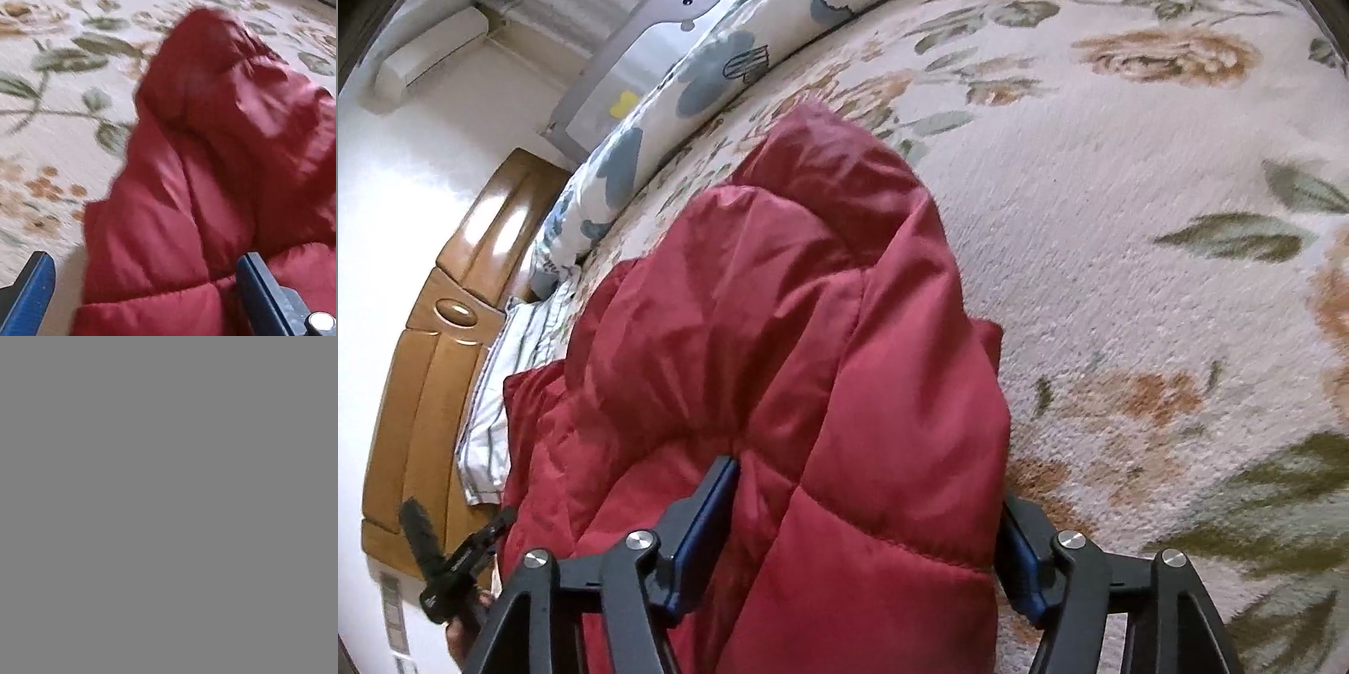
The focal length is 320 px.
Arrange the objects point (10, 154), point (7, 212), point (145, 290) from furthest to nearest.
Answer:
point (10, 154) > point (7, 212) > point (145, 290)

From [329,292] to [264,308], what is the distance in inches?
2.41

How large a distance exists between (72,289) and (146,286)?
105mm

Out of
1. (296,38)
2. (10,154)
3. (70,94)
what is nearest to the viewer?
(10,154)

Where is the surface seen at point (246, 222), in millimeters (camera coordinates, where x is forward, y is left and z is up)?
(149, -37, -26)

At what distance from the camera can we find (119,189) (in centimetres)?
15.5

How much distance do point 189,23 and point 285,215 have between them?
4.99 inches

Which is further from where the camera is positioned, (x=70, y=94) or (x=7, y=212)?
(x=70, y=94)

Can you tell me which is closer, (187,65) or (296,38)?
(187,65)

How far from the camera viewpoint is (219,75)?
0.17 meters

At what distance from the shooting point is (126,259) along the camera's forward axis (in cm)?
12.5

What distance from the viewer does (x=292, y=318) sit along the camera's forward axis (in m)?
0.08

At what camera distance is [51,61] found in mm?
341

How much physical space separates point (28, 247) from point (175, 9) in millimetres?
431

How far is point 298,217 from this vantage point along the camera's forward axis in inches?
5.89

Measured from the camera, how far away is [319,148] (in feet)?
0.53

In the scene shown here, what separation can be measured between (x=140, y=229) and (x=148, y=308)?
3.4 centimetres

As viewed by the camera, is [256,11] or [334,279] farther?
[256,11]

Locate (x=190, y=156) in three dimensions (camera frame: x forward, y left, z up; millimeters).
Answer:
(163, -11, 6)

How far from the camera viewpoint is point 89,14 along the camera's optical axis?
42.0 centimetres

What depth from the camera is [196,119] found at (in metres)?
0.17

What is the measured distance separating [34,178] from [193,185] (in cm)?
15.5

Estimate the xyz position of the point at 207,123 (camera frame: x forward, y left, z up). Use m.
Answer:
(0.167, -0.021, 0.023)
